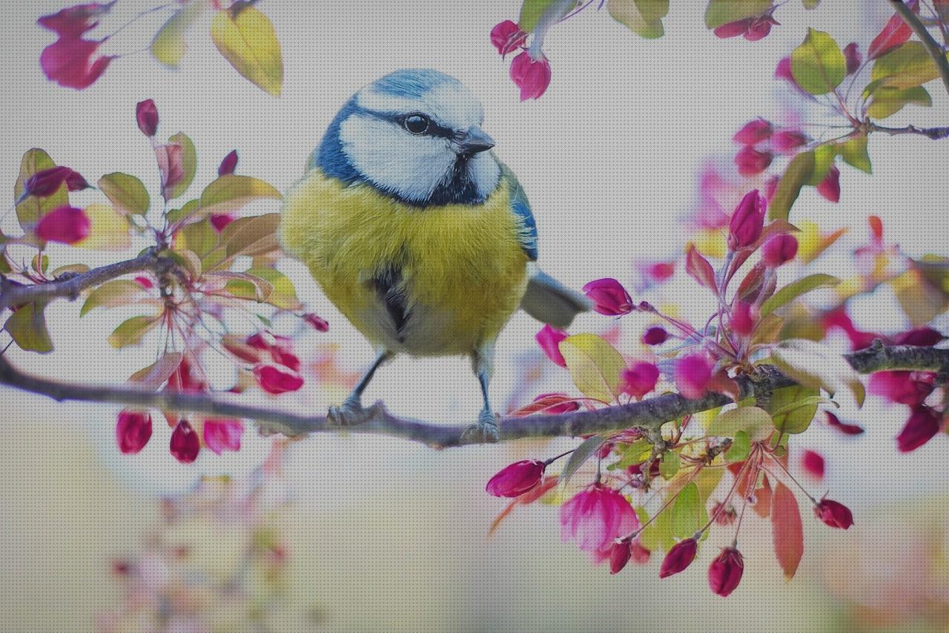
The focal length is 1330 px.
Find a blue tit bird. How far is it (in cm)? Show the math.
Position in the image: (421, 232)
Edges: (365, 90), (498, 434)
Size in the image = √((498 - 365)² + (434 - 90)²) = 369 px
Physical size ≈ 8.3 cm
Depth = focal length · physical size / size in the image = 1330 · 8.3 / 369 = 29.9 cm
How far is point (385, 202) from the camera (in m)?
0.294
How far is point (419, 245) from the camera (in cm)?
29.1
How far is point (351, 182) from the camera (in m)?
0.300
